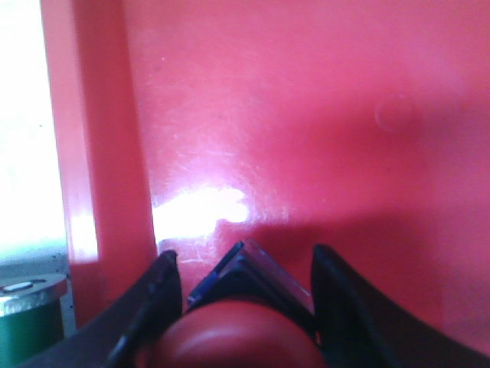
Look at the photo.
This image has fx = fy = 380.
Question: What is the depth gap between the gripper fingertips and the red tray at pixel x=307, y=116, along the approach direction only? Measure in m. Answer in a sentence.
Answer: Along the tool axis, the red tray at pixel x=307, y=116 sits beyond the tool tip by 0.068 metres.

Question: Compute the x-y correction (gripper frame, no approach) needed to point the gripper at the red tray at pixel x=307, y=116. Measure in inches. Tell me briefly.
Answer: Move 1.0 inches right and 1.4 inches up.

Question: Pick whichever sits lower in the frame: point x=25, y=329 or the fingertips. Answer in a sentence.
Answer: In the frame, point x=25, y=329 appears lower than the fingertips.

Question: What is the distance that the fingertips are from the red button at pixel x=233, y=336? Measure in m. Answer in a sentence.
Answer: The distance from the fingertips to the red button at pixel x=233, y=336 is 0.030 metres.

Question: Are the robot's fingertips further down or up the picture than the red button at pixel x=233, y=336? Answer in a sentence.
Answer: In the picture, the robot's fingertips appear further up.

